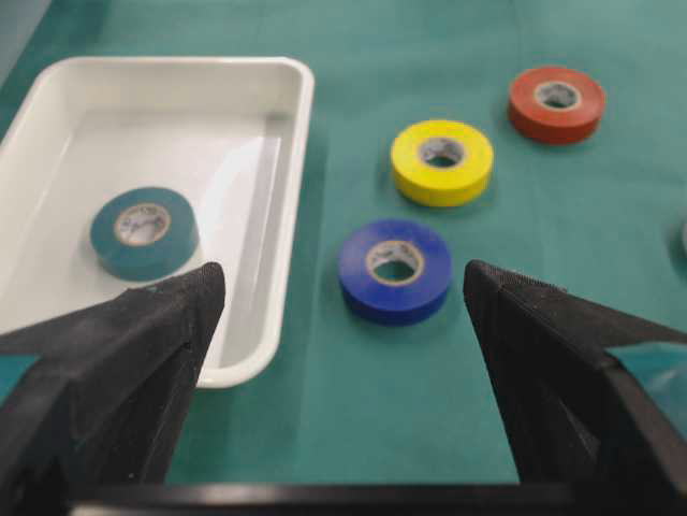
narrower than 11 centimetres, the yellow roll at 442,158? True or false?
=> True
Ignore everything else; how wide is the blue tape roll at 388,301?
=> 7.2 centimetres
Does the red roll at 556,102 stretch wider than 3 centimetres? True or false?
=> True
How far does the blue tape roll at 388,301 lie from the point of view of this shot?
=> 42.7 centimetres
